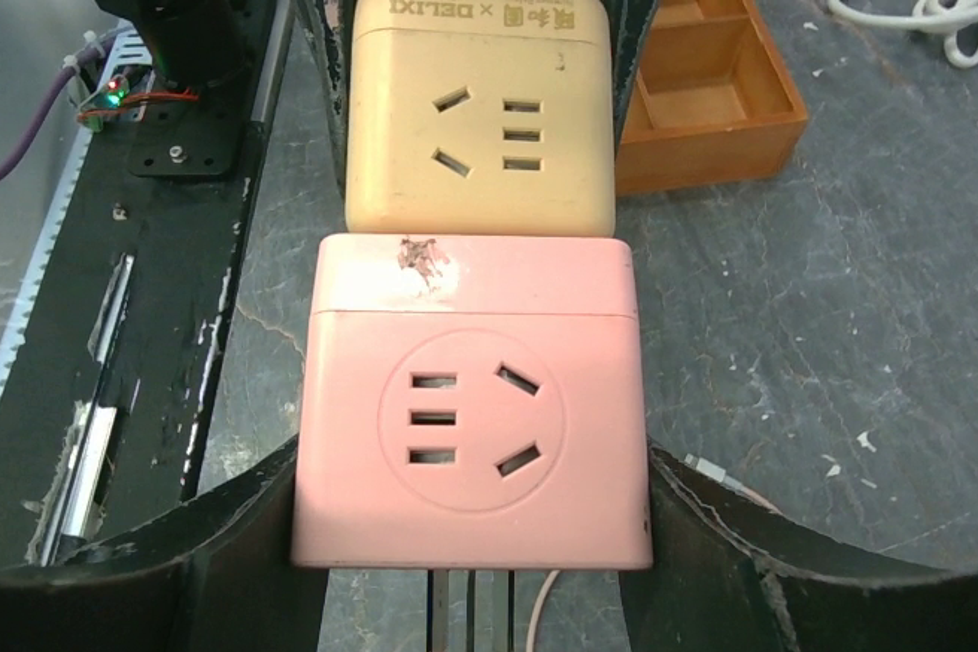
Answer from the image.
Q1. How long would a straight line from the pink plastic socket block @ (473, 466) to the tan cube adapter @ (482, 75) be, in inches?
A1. Estimated: 3.1 inches.

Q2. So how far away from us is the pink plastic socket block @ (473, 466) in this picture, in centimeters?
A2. Close to 10.3 centimeters.

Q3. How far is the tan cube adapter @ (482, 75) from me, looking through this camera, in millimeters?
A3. The tan cube adapter @ (482, 75) sits about 129 millimeters away.

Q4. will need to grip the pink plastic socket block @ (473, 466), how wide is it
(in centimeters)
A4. It's about 5.6 centimeters across.

